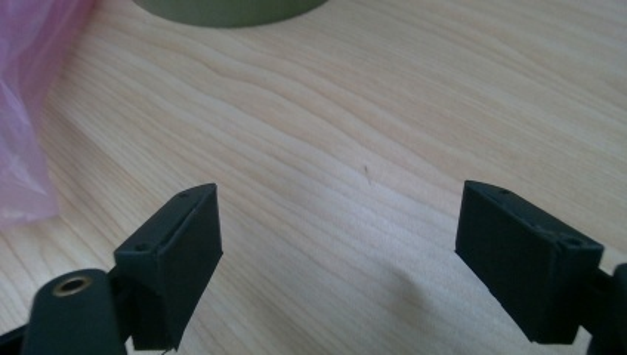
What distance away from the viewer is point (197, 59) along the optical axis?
7.14 inches

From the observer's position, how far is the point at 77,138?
0.150m

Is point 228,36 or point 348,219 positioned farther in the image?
point 228,36

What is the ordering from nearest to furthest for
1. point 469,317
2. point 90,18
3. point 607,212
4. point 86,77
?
point 469,317
point 607,212
point 86,77
point 90,18

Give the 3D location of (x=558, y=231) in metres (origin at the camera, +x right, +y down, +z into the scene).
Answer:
(0.050, 0.011, 0.066)

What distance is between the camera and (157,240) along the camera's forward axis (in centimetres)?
6.4

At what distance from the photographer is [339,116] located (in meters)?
0.162

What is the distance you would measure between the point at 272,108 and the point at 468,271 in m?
0.114

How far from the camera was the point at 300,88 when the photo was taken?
0.172 m

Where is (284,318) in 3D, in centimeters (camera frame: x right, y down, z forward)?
(-1.0, 4.9, 11.2)

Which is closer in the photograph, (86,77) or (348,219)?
(348,219)

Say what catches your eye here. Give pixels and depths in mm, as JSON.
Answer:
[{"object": "pink bag", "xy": [25, 111], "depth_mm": 158}]

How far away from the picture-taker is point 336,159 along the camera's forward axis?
0.148m

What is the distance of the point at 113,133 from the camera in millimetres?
152

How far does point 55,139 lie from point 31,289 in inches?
2.77

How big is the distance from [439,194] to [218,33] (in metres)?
0.158

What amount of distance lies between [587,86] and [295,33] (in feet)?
0.557

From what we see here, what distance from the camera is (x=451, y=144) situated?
154 mm
